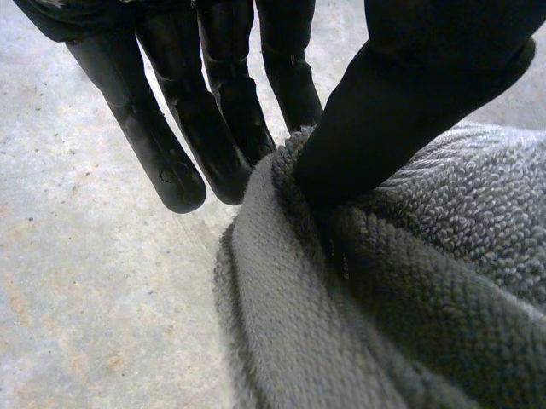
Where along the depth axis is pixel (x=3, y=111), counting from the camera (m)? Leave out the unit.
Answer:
0.726
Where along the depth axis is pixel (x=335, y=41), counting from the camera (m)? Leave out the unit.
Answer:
0.996
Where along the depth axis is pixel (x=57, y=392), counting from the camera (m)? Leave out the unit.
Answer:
0.600
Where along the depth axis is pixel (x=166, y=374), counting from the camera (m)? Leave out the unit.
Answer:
0.656
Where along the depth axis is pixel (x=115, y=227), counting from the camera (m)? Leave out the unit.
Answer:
0.715
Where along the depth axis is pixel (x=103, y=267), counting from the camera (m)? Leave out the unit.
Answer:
0.684
